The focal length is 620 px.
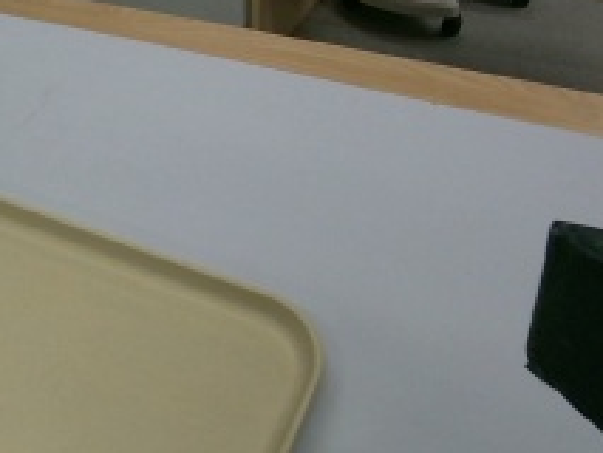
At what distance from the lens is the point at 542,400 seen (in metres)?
0.258

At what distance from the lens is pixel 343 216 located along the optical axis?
1.081ft

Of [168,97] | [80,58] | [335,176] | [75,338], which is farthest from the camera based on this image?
[80,58]

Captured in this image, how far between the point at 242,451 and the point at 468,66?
1.559 m

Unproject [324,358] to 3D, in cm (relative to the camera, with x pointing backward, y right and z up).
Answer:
(-26.2, 0.8, -5.4)

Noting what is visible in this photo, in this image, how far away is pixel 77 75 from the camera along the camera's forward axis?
421 millimetres

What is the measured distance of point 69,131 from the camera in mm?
369

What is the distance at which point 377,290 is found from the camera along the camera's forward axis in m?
0.293

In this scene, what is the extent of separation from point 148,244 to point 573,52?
1.686 metres

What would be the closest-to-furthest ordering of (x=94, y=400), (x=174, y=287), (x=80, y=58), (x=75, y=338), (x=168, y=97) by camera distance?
1. (x=94, y=400)
2. (x=75, y=338)
3. (x=174, y=287)
4. (x=168, y=97)
5. (x=80, y=58)

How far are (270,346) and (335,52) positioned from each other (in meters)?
0.306

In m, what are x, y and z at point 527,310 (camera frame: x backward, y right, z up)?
(-0.292, 0.097, -0.036)

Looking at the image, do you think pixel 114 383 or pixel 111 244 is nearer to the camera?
pixel 114 383

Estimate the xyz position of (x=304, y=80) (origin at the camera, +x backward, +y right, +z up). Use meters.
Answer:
(-0.434, 0.001, 0.102)

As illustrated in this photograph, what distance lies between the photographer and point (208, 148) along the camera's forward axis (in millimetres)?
365

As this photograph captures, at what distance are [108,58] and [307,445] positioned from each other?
329 millimetres

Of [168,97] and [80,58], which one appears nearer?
[168,97]

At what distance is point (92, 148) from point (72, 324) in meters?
0.136

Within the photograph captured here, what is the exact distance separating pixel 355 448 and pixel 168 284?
10.7 centimetres

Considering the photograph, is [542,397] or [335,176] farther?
[335,176]

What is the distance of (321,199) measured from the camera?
0.337 meters

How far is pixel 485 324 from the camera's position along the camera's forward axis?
28.4 centimetres

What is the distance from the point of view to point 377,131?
0.391 meters
